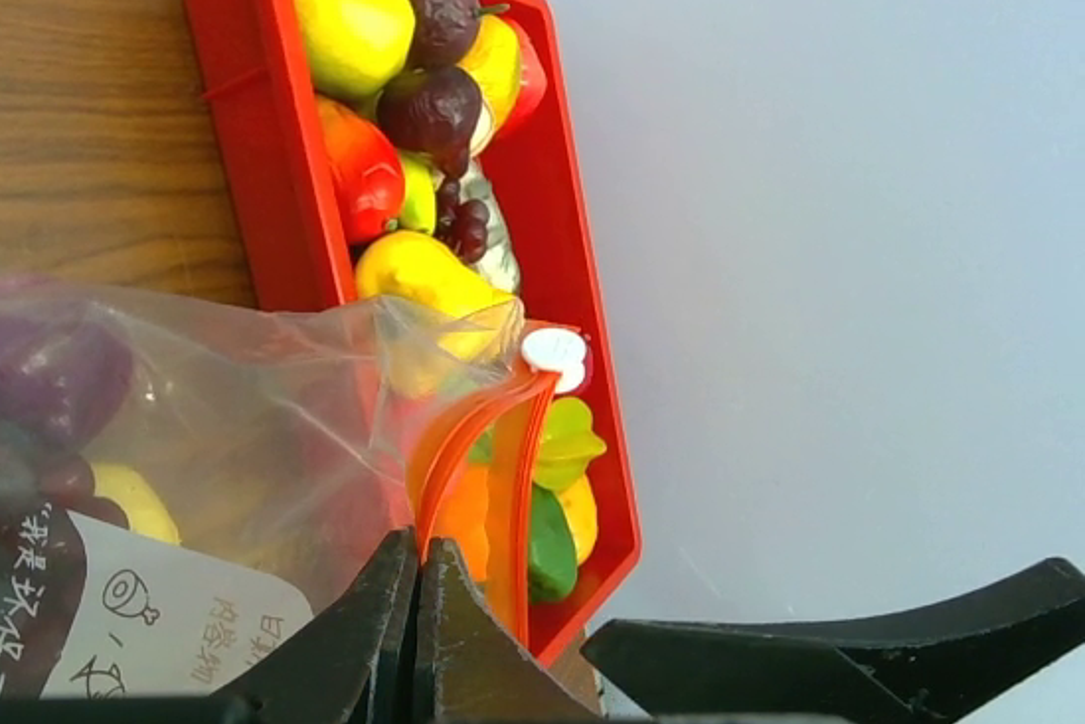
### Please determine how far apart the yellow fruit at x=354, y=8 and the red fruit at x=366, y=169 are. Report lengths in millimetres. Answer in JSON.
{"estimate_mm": 73}

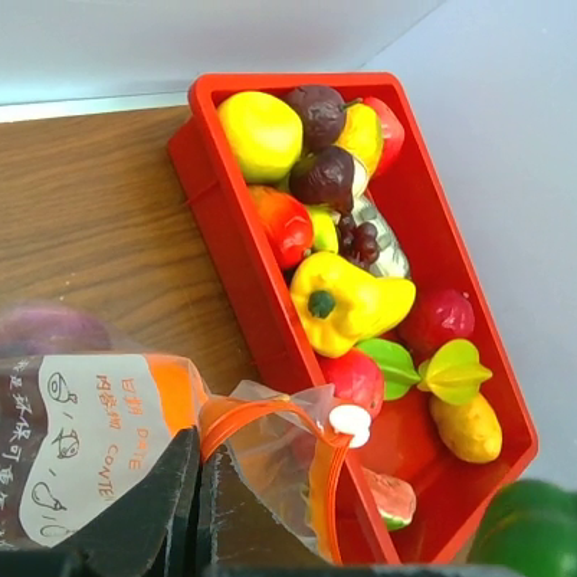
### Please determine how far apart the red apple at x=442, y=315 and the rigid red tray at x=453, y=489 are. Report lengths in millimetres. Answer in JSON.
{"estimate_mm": 175}

